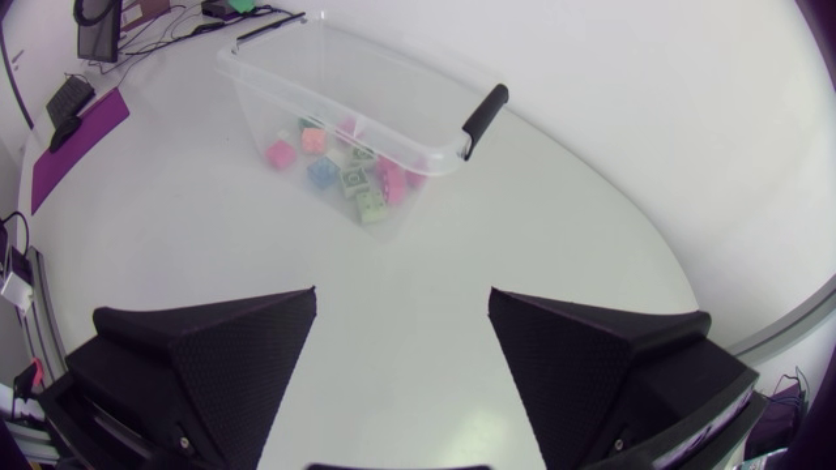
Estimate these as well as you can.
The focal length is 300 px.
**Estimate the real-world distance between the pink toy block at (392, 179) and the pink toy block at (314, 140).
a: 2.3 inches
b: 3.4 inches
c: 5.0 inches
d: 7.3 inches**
b

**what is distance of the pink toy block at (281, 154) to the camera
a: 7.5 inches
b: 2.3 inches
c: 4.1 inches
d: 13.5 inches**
d

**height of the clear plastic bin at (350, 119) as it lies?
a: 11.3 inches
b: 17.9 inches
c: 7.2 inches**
c

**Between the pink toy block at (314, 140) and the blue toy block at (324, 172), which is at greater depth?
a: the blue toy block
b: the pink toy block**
a

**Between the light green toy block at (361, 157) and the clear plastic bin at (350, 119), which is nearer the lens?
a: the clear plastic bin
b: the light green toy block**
a

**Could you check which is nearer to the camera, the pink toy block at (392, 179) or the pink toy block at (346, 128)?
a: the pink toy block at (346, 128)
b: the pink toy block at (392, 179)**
a

